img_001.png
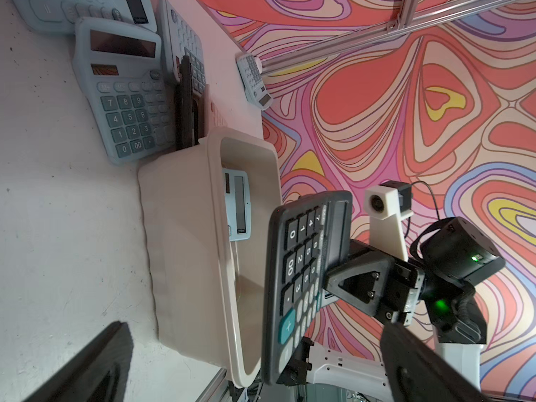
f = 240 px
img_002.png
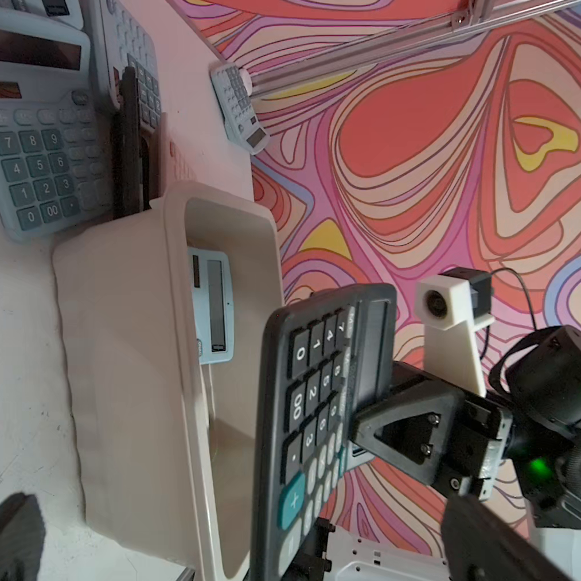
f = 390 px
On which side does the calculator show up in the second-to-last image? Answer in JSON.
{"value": "left"}

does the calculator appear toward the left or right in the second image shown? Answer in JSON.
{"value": "left"}

